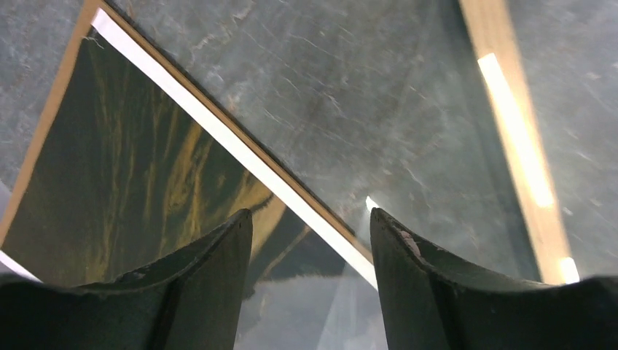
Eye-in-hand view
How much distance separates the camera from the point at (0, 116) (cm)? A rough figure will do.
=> about 25 centimeters
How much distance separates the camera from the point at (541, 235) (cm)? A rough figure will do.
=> about 19 centimeters
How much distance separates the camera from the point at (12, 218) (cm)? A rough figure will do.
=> about 29 centimeters
